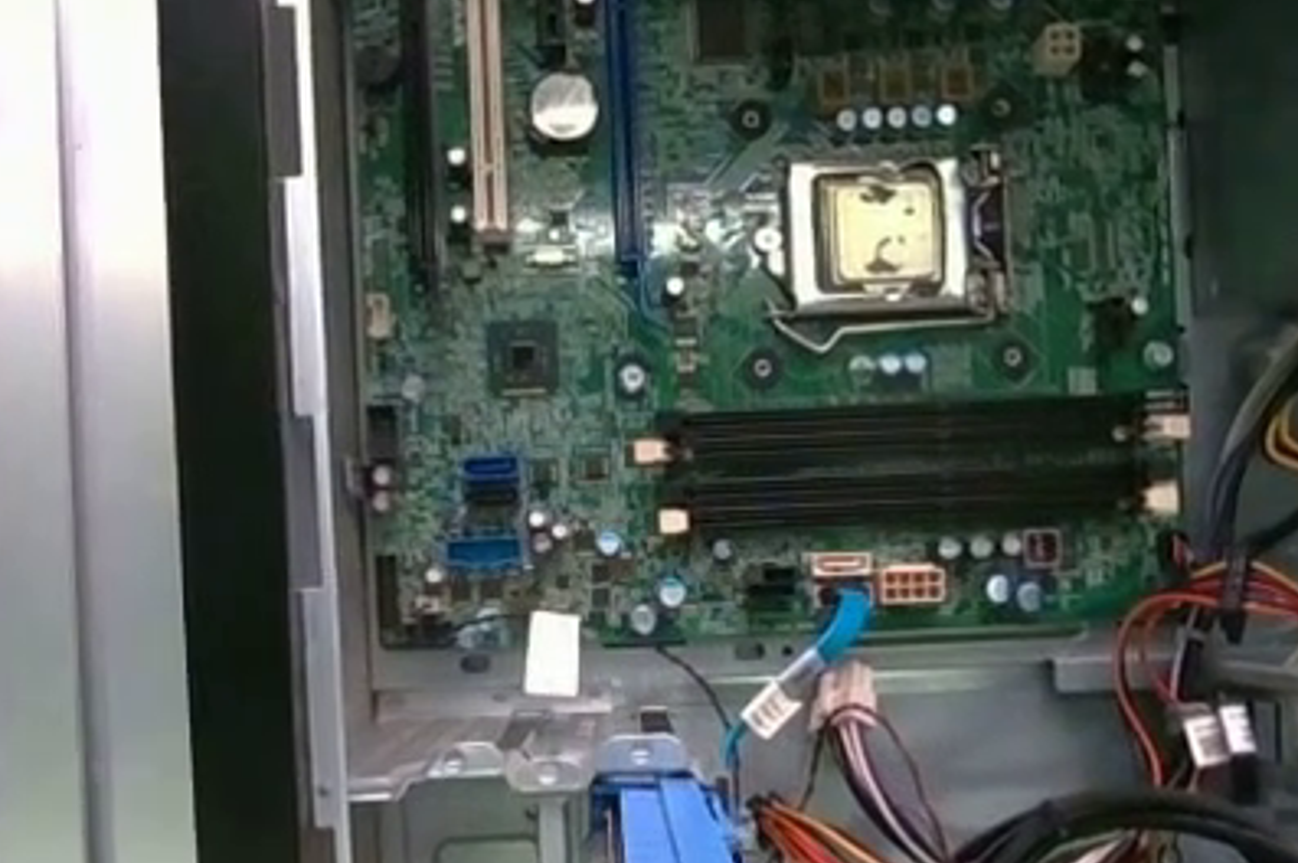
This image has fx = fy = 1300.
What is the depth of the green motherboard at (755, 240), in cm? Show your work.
Real span ≈ 24.5 cm
Edge pixels: (361, 257), (1168, 224)
Span in the image = √((1168 − 361)² + (257 − 224)²) = 808 px
Depth = focal length × real span ÷ span in the image = 1300 × 24.5 ÷ 808 = 39.4 cm
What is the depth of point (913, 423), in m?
0.39
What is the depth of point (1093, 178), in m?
0.39
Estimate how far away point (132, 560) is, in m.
0.41
